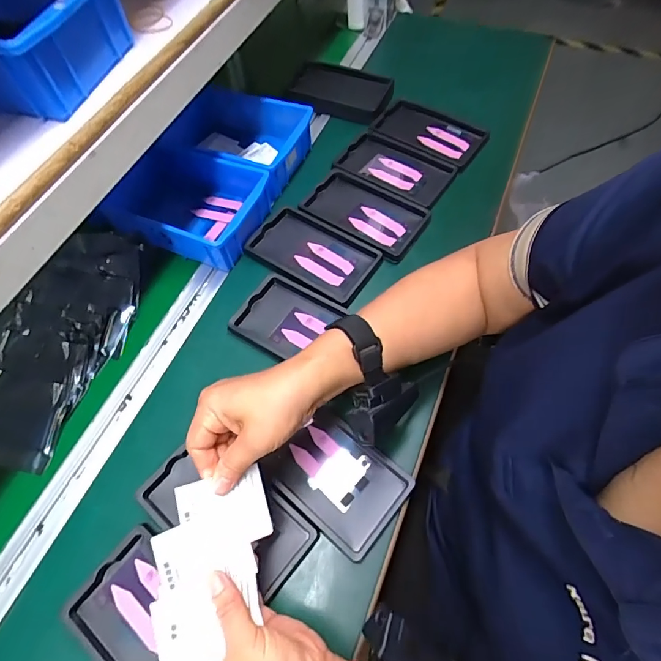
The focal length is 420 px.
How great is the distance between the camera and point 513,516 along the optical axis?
0.894ft

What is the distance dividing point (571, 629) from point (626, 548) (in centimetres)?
6.8

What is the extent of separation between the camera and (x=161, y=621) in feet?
0.924

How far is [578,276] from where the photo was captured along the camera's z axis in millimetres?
281

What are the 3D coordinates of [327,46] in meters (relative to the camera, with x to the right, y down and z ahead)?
(-0.007, -0.587, 0.876)

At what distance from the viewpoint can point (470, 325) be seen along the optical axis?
1.293 ft

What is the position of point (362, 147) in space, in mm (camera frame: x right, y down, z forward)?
(48, -280, 649)

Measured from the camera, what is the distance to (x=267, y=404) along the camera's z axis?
0.315 m

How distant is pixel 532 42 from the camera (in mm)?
731

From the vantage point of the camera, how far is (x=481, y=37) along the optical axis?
69.0 cm

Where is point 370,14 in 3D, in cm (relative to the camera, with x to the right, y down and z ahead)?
(7.2, -56.8, 76.3)

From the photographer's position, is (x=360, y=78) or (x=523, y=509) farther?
(x=360, y=78)

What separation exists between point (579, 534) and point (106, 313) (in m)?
0.500

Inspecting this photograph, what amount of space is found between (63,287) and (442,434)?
1.606ft

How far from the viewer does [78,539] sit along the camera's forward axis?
1.348 ft

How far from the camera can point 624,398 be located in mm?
210

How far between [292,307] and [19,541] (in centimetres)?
36.3

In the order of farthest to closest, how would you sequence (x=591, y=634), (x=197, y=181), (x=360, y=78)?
(x=360, y=78), (x=197, y=181), (x=591, y=634)

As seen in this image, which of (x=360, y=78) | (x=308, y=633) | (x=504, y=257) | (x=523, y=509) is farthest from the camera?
(x=360, y=78)

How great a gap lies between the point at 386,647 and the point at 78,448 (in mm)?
360

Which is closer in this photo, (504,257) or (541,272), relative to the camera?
(541,272)

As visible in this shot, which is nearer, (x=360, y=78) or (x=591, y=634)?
(x=591, y=634)

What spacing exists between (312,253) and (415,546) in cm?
38.4
